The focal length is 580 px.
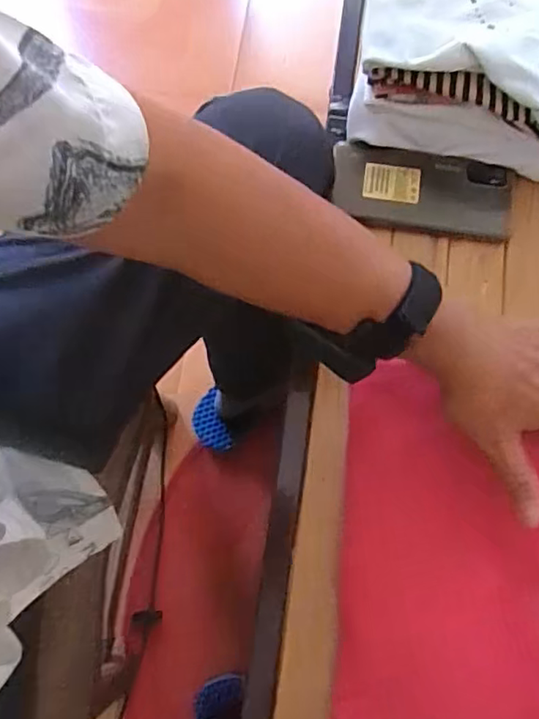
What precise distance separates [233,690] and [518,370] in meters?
0.555

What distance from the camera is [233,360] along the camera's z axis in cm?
63.6

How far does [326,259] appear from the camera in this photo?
32.7 centimetres

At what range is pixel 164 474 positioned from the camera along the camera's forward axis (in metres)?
0.834

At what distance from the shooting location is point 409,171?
488 mm

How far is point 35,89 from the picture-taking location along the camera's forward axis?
227 millimetres

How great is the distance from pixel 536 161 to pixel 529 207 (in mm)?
40

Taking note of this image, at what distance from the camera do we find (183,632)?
30.53 inches

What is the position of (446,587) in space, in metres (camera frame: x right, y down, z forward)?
(0.130, 0.164, 0.422)

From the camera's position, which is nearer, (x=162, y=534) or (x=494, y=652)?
(x=494, y=652)

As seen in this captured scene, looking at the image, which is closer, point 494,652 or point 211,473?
point 494,652

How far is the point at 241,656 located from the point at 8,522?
0.548 metres

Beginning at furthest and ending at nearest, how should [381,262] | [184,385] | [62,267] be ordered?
[184,385]
[62,267]
[381,262]

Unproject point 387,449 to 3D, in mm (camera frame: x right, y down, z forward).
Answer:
(92, 68, 443)

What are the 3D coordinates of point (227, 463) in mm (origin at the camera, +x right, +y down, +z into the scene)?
(-53, 141, 822)

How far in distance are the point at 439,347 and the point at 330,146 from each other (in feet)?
0.770

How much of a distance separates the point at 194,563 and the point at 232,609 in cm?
7.7

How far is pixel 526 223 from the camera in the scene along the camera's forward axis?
486 mm

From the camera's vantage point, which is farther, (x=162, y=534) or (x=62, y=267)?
(x=162, y=534)

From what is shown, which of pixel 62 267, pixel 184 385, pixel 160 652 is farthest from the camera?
pixel 184 385

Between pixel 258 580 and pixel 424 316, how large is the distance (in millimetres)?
550

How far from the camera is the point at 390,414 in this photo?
1.454ft

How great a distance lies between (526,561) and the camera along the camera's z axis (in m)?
0.414
